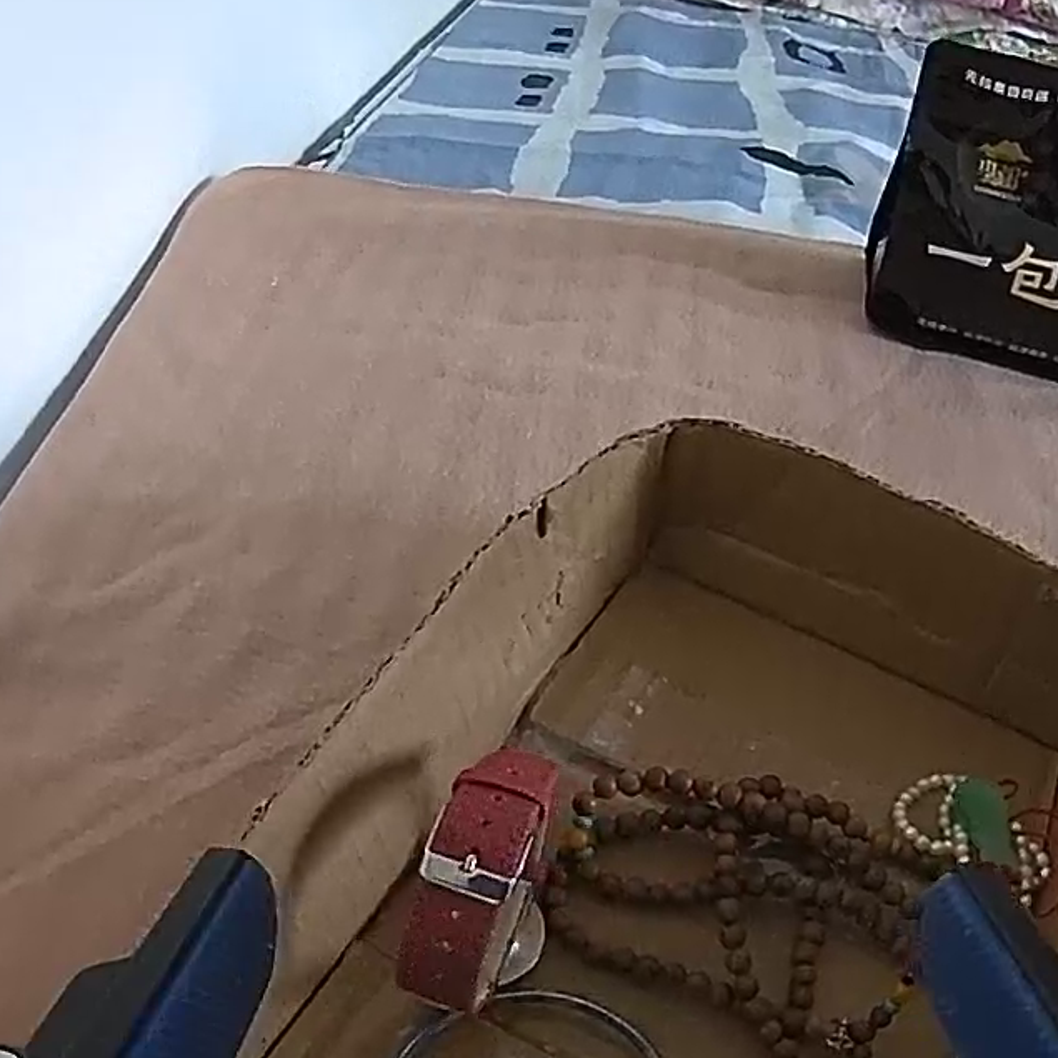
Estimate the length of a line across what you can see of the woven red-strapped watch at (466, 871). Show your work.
Physical size ≈ 2.3 cm
Edges: (424, 853), (528, 897)
Apparent size = sqrt((528 - 424)^2 + (897 - 853)^2) = 113 px
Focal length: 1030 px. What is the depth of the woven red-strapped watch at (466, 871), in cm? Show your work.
Depth = focal length * physical size / apparent size = 1030 * 2.3 / 113 = 21.0 cm
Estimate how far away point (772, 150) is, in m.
0.637
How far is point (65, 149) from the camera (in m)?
0.360
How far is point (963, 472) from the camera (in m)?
0.402
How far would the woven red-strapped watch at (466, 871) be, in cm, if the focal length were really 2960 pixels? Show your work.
Depth = focal length * physical size / apparent size = 2960 * 2.3 / 113 = 60.2 cm
